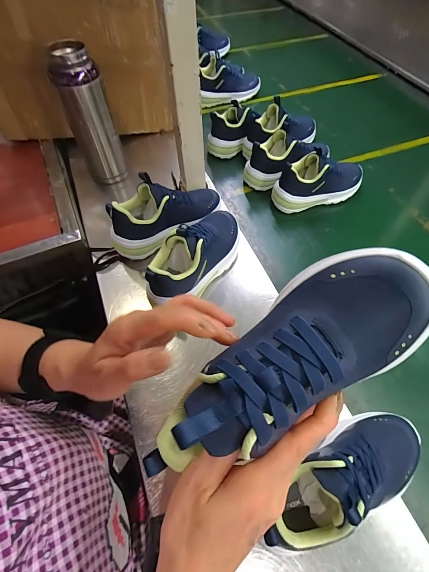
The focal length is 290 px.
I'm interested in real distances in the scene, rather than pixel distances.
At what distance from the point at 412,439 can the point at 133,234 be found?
45.6 centimetres

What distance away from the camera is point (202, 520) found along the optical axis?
0.176 meters

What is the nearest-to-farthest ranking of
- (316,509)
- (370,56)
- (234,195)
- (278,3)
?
(316,509) < (234,195) < (370,56) < (278,3)

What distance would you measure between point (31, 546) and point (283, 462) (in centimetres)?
19.2

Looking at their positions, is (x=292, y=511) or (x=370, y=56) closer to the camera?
(x=292, y=511)

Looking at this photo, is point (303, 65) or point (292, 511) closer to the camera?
point (292, 511)

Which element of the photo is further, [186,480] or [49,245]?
[49,245]

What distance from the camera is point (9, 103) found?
0.586 meters

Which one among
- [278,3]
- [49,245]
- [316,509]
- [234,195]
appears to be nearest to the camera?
[316,509]

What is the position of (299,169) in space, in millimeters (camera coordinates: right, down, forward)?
(175, -240, 583)

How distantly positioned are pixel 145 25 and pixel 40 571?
2.507 feet

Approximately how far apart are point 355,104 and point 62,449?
1.038 meters

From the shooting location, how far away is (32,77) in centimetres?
54.5

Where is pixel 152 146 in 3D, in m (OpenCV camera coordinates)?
(-0.149, -0.344, 0.714)

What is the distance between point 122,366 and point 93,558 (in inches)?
7.26

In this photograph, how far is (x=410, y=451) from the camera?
318mm

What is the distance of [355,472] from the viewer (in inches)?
10.74

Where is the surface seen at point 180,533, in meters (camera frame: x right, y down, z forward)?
(-0.020, 0.148, 0.181)

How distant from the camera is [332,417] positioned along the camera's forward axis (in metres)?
0.181

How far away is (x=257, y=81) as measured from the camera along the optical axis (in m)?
0.832

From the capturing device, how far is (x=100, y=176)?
23.55 inches

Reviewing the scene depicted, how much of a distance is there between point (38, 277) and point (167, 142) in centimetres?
46.0

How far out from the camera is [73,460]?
277mm
